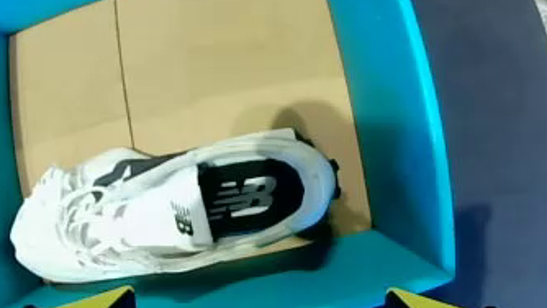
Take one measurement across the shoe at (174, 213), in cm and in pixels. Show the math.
True span ≈ 8.0 cm
Endpoints: (167, 156), (181, 270)
Span in pixels = √((181 − 167)² + (270 − 156)²) = 115 px
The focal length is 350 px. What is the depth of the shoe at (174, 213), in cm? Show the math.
Depth = focal length × true span ÷ span in pixels = 350 × 8.0 ÷ 115 = 24.3 cm
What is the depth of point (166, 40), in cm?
30.9
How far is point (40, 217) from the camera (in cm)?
22.2
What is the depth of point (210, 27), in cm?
31.1
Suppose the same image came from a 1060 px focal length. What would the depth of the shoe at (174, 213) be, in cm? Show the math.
Depth = focal length × true span ÷ span in pixels = 1060 × 8.0 ÷ 115 = 73.7 cm
